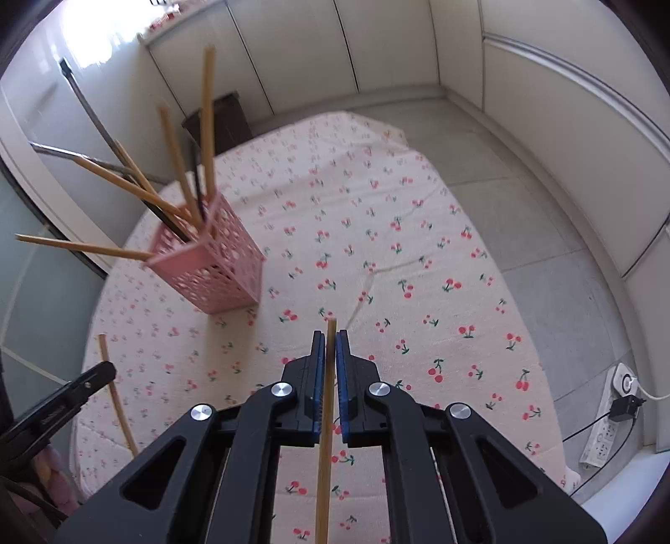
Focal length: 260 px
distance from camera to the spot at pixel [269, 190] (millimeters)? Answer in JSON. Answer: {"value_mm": 342}
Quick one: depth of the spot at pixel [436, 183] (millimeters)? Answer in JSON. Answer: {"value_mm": 284}
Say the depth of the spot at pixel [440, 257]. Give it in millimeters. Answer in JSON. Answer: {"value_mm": 228}
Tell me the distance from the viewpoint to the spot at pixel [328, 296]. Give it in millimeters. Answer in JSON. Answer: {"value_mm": 236}
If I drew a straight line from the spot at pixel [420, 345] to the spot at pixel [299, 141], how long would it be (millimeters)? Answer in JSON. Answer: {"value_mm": 387}
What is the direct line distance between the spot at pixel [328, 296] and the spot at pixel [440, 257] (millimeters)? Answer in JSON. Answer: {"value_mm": 112}
